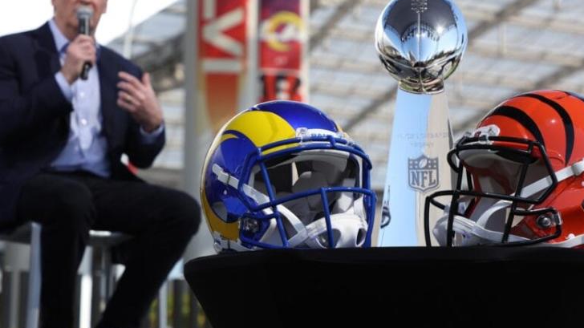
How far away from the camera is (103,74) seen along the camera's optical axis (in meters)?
2.85

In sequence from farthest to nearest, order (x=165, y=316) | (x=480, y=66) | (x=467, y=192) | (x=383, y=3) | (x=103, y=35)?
1. (x=480, y=66)
2. (x=383, y=3)
3. (x=103, y=35)
4. (x=165, y=316)
5. (x=467, y=192)

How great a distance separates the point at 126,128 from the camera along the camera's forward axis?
2.78 metres

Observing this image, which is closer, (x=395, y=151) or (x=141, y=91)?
(x=395, y=151)

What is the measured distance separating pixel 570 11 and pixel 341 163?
65.5 feet

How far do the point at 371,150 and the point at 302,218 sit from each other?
1231 inches

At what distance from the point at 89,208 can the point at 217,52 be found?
10.3m

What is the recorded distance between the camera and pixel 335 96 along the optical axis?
2716cm

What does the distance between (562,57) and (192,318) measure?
20.6 metres

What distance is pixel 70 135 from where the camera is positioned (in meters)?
2.68

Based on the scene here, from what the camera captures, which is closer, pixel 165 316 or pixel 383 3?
pixel 165 316

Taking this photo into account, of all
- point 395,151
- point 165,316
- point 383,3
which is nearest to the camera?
point 395,151

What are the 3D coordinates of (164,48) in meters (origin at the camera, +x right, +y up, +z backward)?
(-2.78, 2.51, -22.47)

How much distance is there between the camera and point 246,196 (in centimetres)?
146

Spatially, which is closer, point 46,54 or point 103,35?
point 46,54

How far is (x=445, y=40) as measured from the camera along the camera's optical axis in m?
1.78

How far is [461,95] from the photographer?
89.1 ft

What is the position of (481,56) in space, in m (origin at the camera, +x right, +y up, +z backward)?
(4.36, 2.47, -23.56)

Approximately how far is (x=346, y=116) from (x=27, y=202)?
88.3 ft

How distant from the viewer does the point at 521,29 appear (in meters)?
22.1

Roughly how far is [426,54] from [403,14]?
86mm

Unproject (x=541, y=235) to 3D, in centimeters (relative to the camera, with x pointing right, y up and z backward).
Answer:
(34, -10, -139)

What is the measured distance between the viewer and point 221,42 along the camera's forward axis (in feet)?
41.2
